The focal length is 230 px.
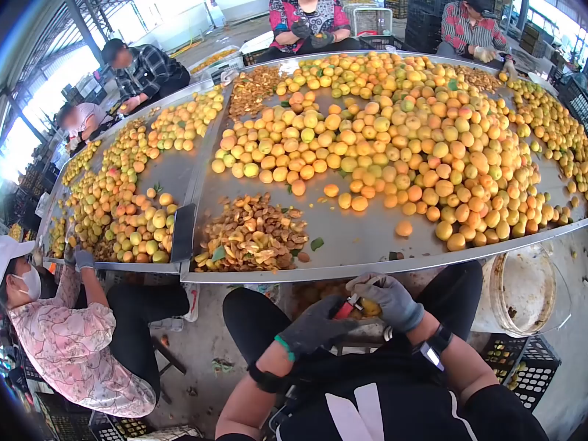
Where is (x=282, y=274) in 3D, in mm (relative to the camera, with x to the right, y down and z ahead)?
(-25, 117, 478)

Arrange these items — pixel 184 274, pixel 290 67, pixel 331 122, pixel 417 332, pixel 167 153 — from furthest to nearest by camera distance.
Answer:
1. pixel 290 67
2. pixel 167 153
3. pixel 331 122
4. pixel 184 274
5. pixel 417 332

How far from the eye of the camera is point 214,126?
0.752 meters

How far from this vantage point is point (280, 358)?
0.309 metres

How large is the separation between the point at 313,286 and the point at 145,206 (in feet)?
2.098

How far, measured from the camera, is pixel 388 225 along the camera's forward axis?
1.757 feet

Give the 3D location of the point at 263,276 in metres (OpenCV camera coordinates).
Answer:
(-0.068, 0.122, 0.486)

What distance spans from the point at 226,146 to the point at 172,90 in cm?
89.8

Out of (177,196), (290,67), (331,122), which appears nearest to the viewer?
(331,122)

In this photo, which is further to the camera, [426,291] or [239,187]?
[239,187]

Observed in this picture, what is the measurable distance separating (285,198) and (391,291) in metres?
0.393

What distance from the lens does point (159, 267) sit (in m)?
0.543

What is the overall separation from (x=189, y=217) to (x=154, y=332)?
2.407 feet

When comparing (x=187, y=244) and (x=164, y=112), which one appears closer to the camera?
(x=187, y=244)

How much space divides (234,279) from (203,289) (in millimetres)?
587

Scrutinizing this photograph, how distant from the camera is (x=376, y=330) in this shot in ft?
2.484

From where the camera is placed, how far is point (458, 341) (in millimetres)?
266

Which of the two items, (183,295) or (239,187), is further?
(183,295)

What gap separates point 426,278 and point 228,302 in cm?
75.6

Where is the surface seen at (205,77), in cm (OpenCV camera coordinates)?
(-70.4, -109.5, 138.7)

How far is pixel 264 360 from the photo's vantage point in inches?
12.29

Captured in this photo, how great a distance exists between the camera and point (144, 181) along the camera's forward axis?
77.8 cm

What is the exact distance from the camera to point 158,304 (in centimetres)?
71.8
